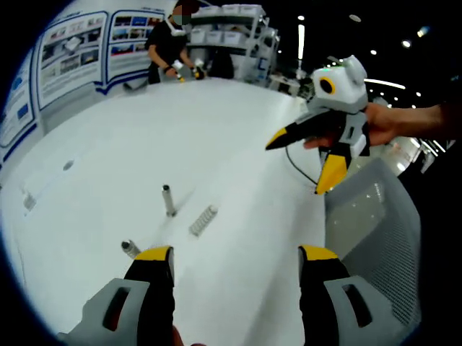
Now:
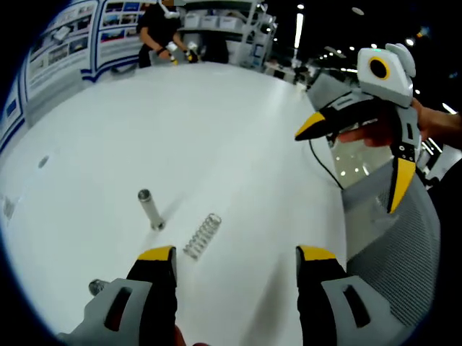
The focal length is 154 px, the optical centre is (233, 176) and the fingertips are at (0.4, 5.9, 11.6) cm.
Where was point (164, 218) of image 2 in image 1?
[176, 208]
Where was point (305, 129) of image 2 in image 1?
[272, 141]
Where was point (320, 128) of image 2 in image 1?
[283, 140]
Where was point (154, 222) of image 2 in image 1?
[169, 211]
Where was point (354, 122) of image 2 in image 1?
[313, 133]
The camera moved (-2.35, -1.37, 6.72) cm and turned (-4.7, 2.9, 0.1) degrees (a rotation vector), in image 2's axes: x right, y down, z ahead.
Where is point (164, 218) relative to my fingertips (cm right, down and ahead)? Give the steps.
In image 1: (176, 208)
Lens distortion: too large to triangulate
Depth ≈ 15.1 cm
Right of the camera ≈ -7.6 cm
Down from the camera ≈ 4.6 cm
Offset = (right, down, depth) − fingertips = (-7.6, 4.6, 15.1) − (0.4, 5.9, 11.6) = (-8.0, -1.3, 3.5) cm
Between the fingers? no
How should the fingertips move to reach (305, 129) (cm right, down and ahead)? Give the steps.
In image 1: (272, 141)
Lens distortion: too large to triangulate
Depth ≈ 16.5 cm
Right of the camera ≈ 8.7 cm
Down from the camera ≈ -5.7 cm
Offset = (right, down, depth) − fingertips = (8.7, -5.7, 16.5) − (0.4, 5.9, 11.6) = (8.3, -11.6, 4.9) cm
Between the fingers? no
